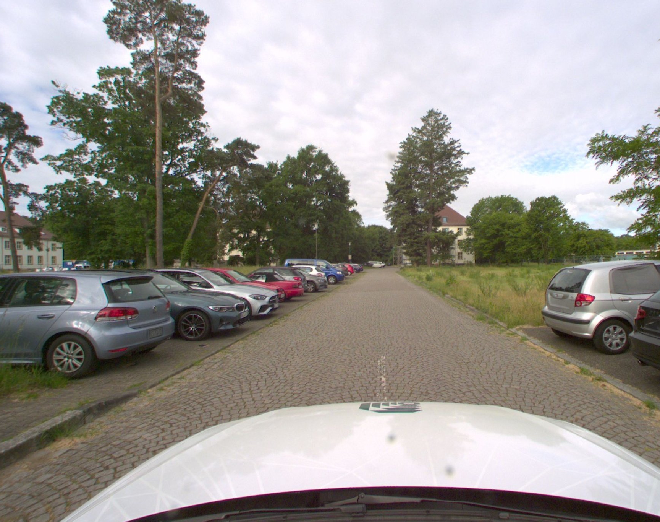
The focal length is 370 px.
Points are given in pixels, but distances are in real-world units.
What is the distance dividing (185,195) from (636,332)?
189 feet

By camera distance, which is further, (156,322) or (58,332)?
(156,322)

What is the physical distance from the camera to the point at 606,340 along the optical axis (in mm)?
5357

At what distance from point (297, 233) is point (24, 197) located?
36343mm

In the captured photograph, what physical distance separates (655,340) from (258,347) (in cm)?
613

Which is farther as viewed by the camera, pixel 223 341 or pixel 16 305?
pixel 223 341

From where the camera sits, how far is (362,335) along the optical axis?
7680 millimetres

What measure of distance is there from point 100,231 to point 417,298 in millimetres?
78081

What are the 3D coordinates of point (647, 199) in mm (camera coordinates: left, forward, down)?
(-7439, 7653, -1436)

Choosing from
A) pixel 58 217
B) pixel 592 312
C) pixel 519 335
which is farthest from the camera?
pixel 58 217

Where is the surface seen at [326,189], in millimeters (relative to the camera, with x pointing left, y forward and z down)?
(68, 77184, -14503)

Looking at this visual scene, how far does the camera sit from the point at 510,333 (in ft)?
25.2

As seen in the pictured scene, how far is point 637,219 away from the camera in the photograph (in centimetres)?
717

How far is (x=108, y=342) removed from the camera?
5.71 m

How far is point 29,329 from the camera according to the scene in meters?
5.63

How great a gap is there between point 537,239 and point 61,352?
63099 mm

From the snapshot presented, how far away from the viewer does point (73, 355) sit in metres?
5.78

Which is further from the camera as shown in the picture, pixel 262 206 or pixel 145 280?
pixel 262 206

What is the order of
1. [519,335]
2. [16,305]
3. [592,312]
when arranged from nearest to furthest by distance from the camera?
[592,312] → [16,305] → [519,335]

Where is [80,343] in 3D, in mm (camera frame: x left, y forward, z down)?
(3349, 5667, 1115)

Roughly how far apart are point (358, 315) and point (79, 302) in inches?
260

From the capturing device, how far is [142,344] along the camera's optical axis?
615 cm

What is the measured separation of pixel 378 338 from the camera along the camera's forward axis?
24.2ft
